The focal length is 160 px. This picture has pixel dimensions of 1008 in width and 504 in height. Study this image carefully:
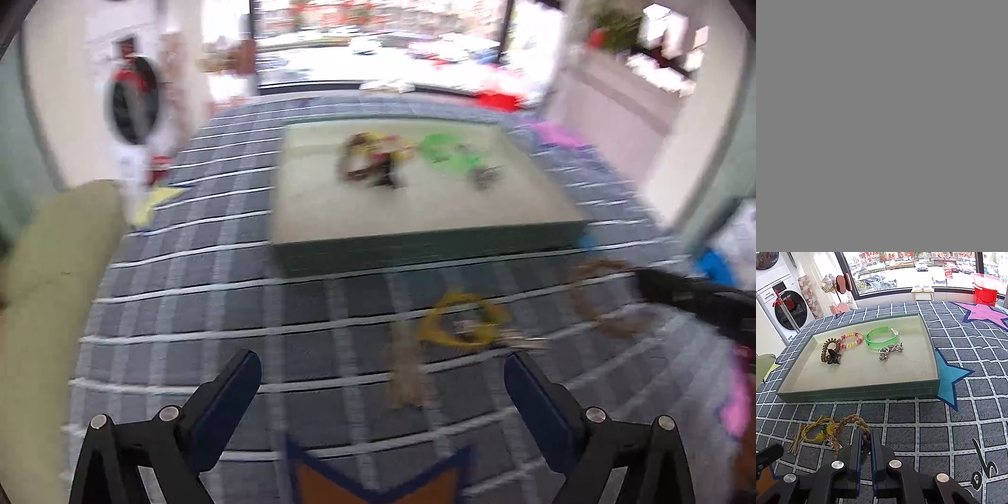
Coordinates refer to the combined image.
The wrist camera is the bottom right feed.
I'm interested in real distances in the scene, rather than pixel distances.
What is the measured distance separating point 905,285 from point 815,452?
2127 mm

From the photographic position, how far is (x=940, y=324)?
1.133 ft

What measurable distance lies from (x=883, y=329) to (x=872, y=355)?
85 millimetres

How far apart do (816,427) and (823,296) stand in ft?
6.486

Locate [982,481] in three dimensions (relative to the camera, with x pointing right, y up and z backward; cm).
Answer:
(12.2, -11.2, -11.9)

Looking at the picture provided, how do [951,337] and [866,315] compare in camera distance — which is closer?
[951,337]

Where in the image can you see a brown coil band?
(828, 346)

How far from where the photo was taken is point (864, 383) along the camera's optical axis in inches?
10.12

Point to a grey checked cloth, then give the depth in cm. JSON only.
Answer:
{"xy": [981, 400], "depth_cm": 19.2}

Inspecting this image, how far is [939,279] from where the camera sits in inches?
62.95

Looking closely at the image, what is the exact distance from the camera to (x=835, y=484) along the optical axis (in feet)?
0.189

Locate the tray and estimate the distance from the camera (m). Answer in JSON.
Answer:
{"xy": [858, 393], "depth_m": 0.222}

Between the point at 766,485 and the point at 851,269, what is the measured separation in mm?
2272

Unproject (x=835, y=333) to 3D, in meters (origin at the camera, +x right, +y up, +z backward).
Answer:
(-0.118, 0.119, -0.379)

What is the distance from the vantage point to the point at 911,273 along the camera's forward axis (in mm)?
1642

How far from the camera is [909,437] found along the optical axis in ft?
0.595

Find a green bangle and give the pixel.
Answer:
(881,337)

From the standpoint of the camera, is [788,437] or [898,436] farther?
[788,437]

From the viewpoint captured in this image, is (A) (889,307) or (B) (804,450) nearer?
(B) (804,450)

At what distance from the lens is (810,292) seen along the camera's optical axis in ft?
5.150

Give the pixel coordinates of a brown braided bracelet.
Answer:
[850, 421]

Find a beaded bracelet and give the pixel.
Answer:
(852, 341)

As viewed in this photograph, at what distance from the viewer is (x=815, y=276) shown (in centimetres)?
152.8
